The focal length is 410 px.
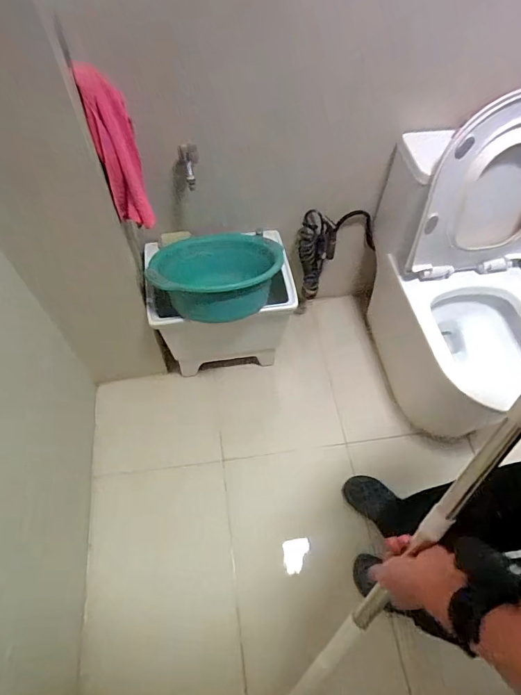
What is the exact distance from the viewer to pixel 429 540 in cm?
51.8

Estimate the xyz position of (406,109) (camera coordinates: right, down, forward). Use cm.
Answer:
(32.9, -53.6, 92.3)

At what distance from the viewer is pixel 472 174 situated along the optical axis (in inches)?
35.99

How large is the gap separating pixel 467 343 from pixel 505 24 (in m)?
0.753

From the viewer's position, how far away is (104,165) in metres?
0.791

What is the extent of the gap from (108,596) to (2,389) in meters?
0.673

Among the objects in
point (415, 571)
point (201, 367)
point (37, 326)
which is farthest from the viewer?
point (201, 367)

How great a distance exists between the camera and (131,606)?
1.204 metres

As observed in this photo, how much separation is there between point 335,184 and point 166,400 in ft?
2.712

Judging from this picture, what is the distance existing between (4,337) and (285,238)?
0.827m

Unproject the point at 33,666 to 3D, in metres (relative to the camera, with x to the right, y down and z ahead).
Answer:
(-0.585, 0.824, 1.057)

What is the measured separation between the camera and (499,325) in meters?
1.195

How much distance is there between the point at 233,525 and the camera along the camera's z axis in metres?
1.302

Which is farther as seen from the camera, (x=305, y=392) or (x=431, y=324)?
(x=305, y=392)

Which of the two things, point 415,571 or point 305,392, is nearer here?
point 415,571

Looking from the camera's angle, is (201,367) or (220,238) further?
(201,367)

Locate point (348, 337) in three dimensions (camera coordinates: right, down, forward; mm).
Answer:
(315, -36, 1466)

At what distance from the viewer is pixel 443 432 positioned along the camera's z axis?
1.292 meters

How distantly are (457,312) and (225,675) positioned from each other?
124.3cm

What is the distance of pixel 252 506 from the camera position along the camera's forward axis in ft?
4.279

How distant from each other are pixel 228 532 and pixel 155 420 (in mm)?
425

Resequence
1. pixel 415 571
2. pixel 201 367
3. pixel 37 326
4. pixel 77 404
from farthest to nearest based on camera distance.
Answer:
1. pixel 201 367
2. pixel 77 404
3. pixel 37 326
4. pixel 415 571

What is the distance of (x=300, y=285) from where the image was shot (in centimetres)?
138.1
